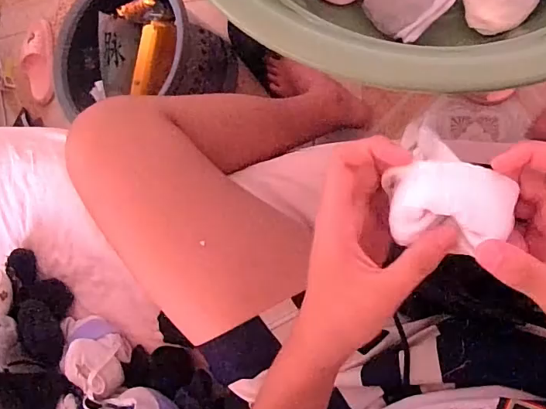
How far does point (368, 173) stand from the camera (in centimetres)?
29.0

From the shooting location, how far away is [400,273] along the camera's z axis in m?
0.260

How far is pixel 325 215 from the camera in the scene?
0.275m

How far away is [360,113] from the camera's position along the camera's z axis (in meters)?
0.810

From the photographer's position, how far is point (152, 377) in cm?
57.7

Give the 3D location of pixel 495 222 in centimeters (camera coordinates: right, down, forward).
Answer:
(12.4, 1.1, 24.7)

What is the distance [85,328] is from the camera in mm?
633

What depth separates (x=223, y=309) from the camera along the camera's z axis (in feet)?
1.468

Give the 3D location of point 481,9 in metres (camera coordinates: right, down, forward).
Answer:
(0.183, -0.179, 0.377)

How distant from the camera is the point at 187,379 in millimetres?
570

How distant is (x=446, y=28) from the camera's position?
423 mm

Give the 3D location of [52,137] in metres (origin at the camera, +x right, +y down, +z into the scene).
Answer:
(-0.353, -0.094, 0.688)

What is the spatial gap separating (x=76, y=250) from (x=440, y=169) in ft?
1.865

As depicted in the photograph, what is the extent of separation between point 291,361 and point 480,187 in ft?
0.537
